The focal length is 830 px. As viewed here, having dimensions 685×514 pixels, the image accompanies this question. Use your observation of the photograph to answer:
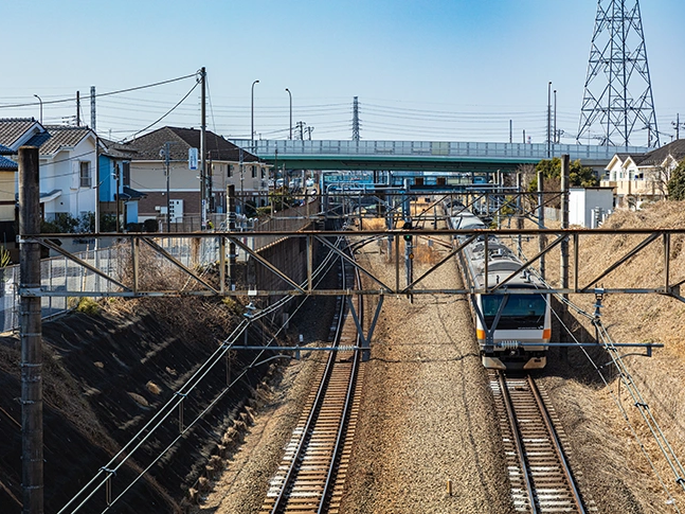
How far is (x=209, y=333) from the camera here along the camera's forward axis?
21147mm

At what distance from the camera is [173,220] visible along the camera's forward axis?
32856mm

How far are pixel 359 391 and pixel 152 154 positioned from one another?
27.6 m

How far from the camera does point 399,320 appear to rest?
87.6 feet

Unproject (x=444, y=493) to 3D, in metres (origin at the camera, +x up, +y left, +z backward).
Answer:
(-3.58, -1.54, -12.55)

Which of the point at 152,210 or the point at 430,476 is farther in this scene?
the point at 152,210

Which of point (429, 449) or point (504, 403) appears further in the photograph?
point (504, 403)

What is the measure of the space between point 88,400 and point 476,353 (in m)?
11.3

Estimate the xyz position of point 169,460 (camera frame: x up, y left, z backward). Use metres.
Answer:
(-3.30, 2.80, -13.34)

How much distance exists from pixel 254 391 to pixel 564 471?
25.7ft

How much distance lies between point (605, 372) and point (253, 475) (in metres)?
9.81

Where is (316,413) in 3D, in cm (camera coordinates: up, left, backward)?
(-326, 55, -1715)

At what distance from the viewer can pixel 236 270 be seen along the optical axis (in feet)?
80.7

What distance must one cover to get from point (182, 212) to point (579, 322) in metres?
22.8

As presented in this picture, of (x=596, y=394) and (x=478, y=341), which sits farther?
(x=478, y=341)

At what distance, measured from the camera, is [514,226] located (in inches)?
1840

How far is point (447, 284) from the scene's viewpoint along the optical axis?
108ft

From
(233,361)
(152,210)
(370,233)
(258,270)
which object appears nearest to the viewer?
(370,233)

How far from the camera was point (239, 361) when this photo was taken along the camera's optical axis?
20240mm

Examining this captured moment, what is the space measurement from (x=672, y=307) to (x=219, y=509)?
13255 mm

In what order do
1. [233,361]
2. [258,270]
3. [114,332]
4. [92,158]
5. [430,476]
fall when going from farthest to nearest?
[92,158], [258,270], [233,361], [114,332], [430,476]

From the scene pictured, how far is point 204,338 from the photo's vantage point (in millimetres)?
20646

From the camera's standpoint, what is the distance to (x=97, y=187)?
70.8 ft
